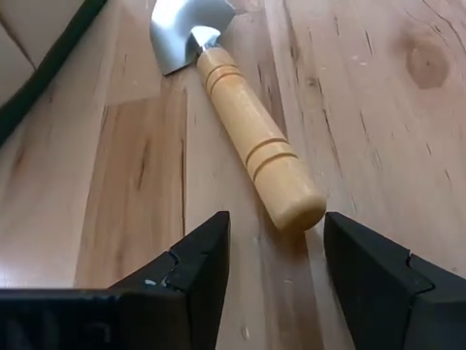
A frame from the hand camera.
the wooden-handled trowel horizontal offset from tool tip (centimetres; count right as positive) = -4.1
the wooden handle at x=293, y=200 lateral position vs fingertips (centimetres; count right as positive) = 0.3
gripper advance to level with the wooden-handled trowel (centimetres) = 8.5
